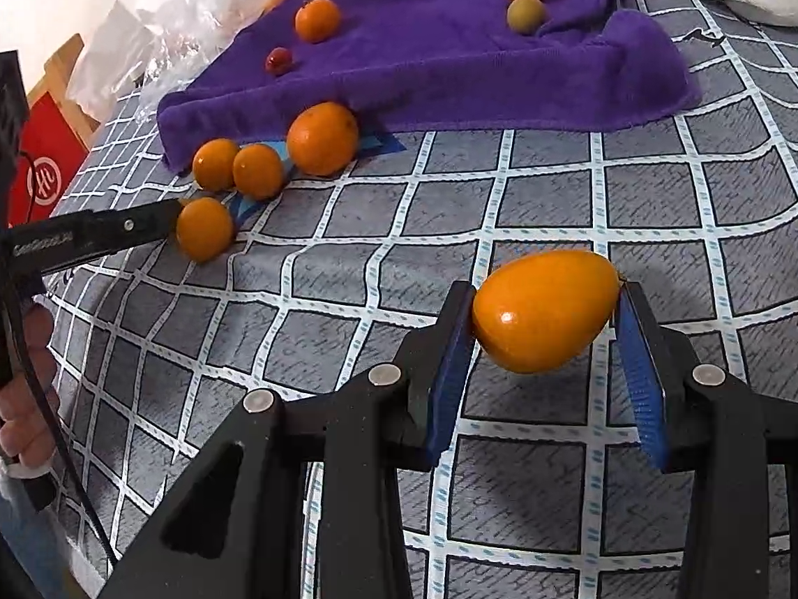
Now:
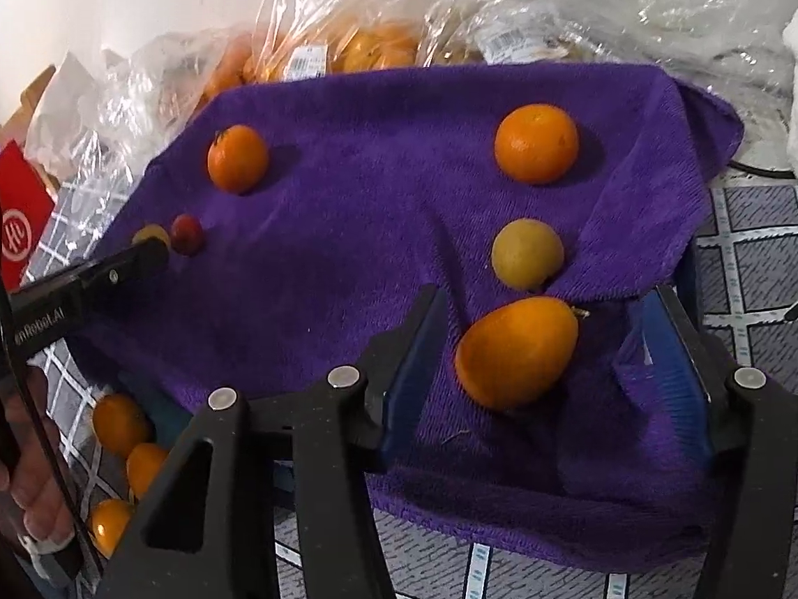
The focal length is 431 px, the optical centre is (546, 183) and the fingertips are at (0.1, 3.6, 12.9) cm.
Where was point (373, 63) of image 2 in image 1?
out of view
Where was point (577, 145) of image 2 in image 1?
out of view
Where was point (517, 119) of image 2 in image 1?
out of view
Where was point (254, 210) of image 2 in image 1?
[333, 46]
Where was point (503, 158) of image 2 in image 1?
out of view
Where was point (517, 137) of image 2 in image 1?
out of view
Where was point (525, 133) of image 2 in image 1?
out of view
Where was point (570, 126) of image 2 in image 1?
out of view
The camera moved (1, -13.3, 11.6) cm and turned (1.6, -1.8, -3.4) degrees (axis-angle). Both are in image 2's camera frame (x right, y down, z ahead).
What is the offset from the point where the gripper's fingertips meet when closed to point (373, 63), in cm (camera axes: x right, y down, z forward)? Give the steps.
Match in image 1: out of view, so can't triangulate
Depth by eye ≈ 29.5 cm
Right of the camera ≈ -12.9 cm
Down from the camera ≈ -9.0 cm
Offset = (right, down, depth) - fingertips = (-12.9, -9.0, 29.5) - (0.1, 3.6, 12.9) = (-13.0, -12.6, 16.6) cm
Between the fingers? no
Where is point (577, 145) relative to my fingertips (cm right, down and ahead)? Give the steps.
Match in image 1: out of view, so can't triangulate
Depth by eye ≈ 19.8 cm
Right of the camera = (x - centre x) × depth / focal length = (577 - 546) × 19.8 / 431 = 1.4 cm
Down from the camera = (y - centre y) × depth / focal length = (145 - 183) × 19.8 / 431 = -1.7 cm
Offset = (right, down, depth) - fingertips = (1.4, -1.7, 19.8) - (0.1, 3.6, 12.9) = (1.3, -5.3, 6.9) cm
Between the fingers? no
